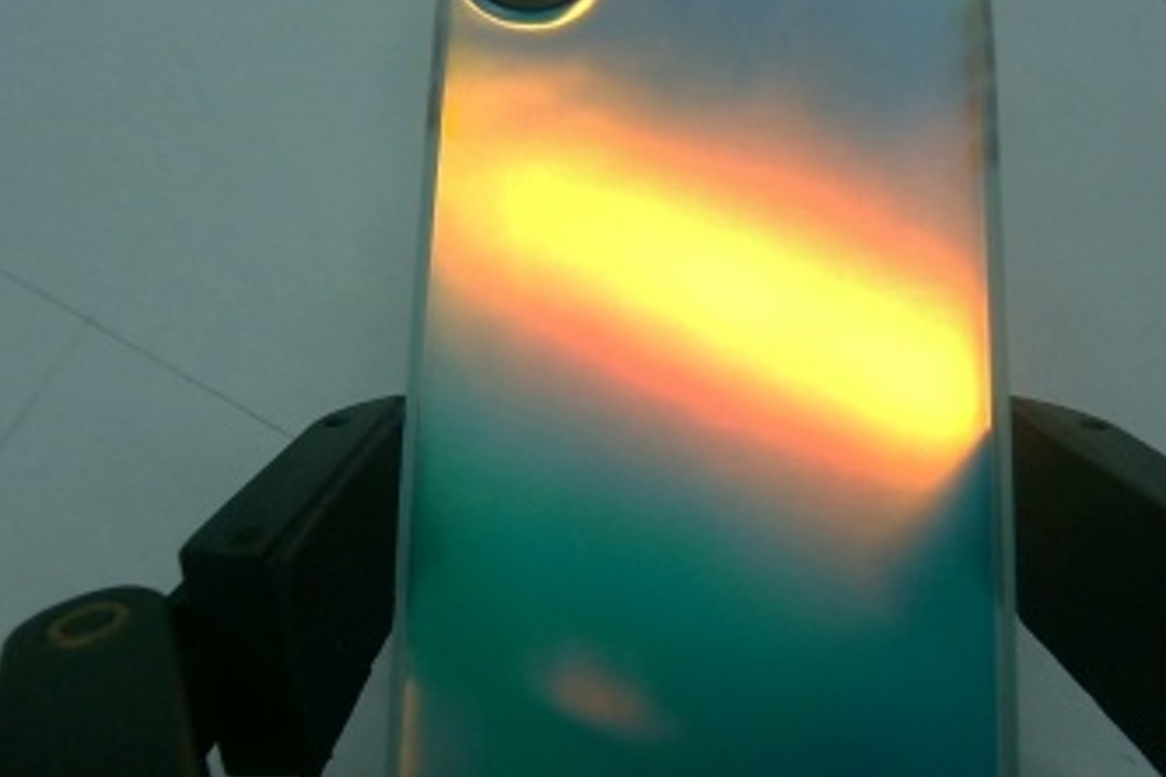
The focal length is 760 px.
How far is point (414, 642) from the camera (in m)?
0.08
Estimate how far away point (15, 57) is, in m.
0.15
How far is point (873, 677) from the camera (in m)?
0.08
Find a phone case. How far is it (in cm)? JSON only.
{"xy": [705, 642], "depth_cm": 8.1}
